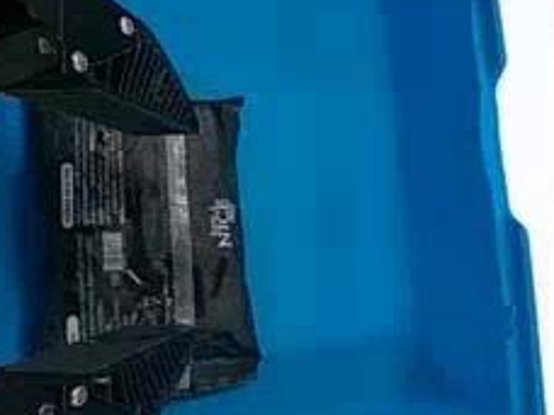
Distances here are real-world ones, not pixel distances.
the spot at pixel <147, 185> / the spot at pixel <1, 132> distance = 5.9 centimeters
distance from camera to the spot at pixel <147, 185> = 22.9 centimeters
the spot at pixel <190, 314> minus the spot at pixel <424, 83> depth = -7.2 centimeters
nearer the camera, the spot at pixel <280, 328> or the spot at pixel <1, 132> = the spot at pixel <1, 132>
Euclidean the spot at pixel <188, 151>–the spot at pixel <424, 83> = 14.6 centimeters
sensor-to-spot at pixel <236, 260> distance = 24.2 centimeters
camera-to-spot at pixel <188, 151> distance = 24.0 centimeters
